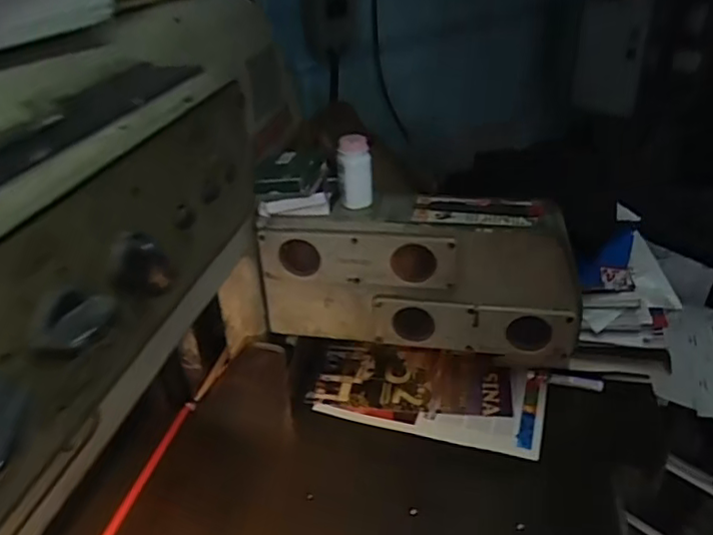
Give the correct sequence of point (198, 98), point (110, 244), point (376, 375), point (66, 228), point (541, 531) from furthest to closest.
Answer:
point (376, 375) → point (541, 531) → point (198, 98) → point (110, 244) → point (66, 228)

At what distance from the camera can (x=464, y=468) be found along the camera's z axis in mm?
742

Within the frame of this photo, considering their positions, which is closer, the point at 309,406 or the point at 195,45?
the point at 195,45

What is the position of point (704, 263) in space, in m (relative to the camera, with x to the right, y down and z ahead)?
(1.017, -0.010, 1.772)

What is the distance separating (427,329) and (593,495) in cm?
27.5

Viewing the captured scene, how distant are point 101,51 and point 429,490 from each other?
56.0cm

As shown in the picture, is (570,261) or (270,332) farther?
(270,332)

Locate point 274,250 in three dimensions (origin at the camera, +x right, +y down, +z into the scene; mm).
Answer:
(-98, -20, 729)

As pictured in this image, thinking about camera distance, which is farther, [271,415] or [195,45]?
[271,415]

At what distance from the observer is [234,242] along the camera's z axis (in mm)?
723

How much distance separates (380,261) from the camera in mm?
702

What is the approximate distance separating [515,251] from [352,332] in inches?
9.16

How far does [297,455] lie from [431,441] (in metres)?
0.169

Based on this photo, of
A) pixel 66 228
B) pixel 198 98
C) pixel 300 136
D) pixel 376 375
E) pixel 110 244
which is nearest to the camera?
pixel 66 228

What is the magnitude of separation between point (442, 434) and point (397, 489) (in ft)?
0.335

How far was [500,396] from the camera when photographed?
0.833 metres

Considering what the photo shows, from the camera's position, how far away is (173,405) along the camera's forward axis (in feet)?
2.843

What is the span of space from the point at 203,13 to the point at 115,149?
387 millimetres

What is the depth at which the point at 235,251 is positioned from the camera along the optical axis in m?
0.728

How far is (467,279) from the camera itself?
700 millimetres

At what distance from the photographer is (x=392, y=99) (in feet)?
6.019

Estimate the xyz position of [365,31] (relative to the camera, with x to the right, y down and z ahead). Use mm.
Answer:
(23, -646, 1661)

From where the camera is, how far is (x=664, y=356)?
0.854 meters
